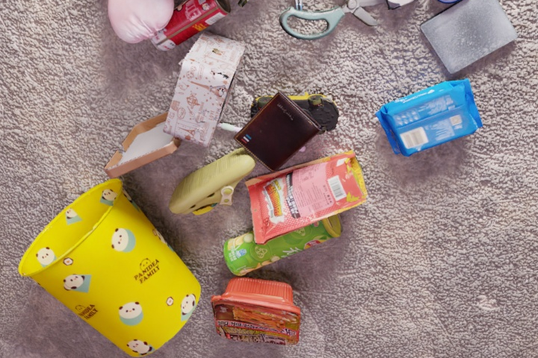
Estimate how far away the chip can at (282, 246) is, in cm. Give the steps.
Edge pixels: (224, 260), (341, 222)
True size parallel to the image plane ≈ 22.2 cm
Apparent size = √((341 - 224)² + (260 - 222)²) = 123 px
Focal length ≈ 690 px
Depth = focal length × true size / apparent size = 690 × 22.2 / 123 = 124.5 cm
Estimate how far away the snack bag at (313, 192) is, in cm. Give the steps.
Edge pixels: (251, 212), (364, 180)
True size parallel to the image plane ≈ 20.2 cm
Apparent size = √((364 - 251)² + (212 - 180)²) = 117 px
Depth = focal length × true size / apparent size = 690 × 20.2 / 117 = 119.1 cm
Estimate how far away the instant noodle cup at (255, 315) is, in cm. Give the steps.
Edge pixels: (212, 311), (300, 311)
True size parallel to the image plane ≈ 16.5 cm
Apparent size = 300 - 212 = 88 px
Depth = focal length × true size / apparent size = 690 × 16.5 / 88 = 129.4 cm
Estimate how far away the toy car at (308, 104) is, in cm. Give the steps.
Edge pixels: (253, 100), (339, 118)
True size parallel to the image plane ≈ 14.7 cm
Apparent size = √((339 - 253)² + (118 - 100)²) = 88 px
Depth = focal length × true size / apparent size = 690 × 14.7 / 88 = 115.3 cm
